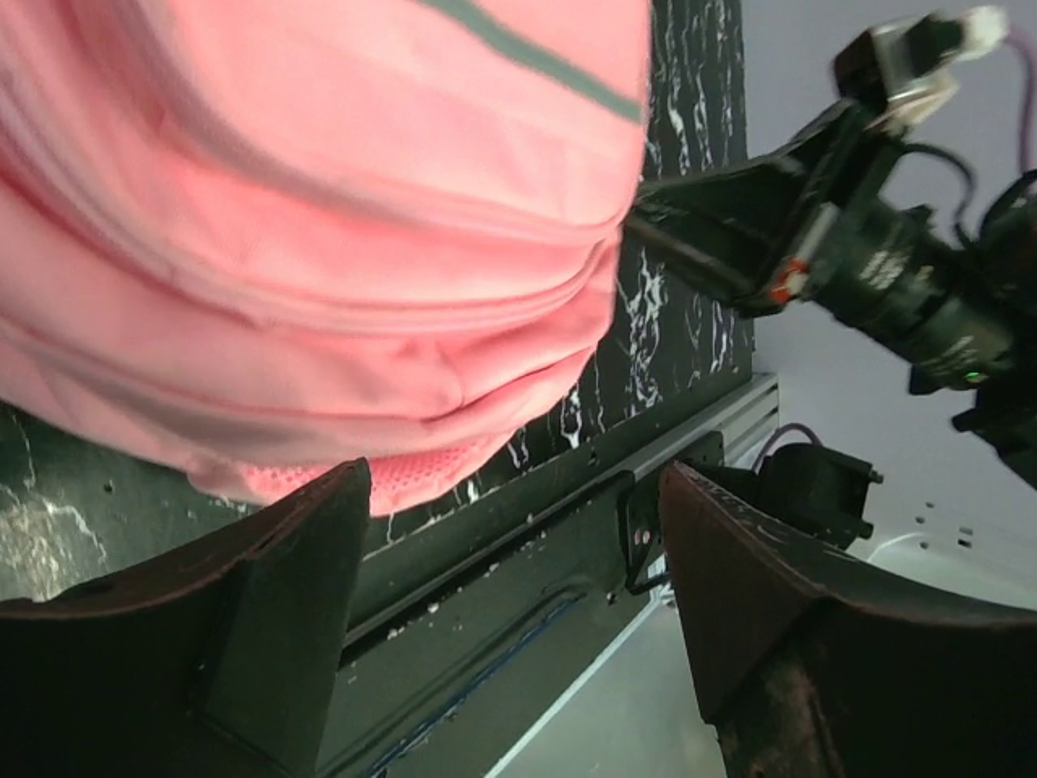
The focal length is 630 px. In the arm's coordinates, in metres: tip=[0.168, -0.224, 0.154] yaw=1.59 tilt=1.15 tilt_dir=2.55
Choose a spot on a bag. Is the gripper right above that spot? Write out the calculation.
Bag: pixel (311, 230)
Going straight down, the gripper lands at: (355, 456)
Gap right in the image: about -0.031 m
Gap up in the image: about 0.058 m
Image right, in the arm's axes = (cos(yaw), sin(yaw)) = (cos(1.59), sin(1.59)) = (-0.019, 1.000)
Image up, in the arm's axes = (-sin(yaw), cos(yaw)) = (-1.000, -0.019)
Move = gap right * image right + gap up * image up = -0.031 * (-0.019, 1.000) + 0.058 * (-1.000, -0.019) = (-0.057, -0.032) m
Goal = tip + move = (0.168, -0.224) + (-0.057, -0.032) = (0.111, -0.256) m
Length of the move = sqrt((-0.057)^2 + (-0.032)^2) = 0.065 m
Lined up (within 0.02 m)? 0.065 >= 0.02, so no
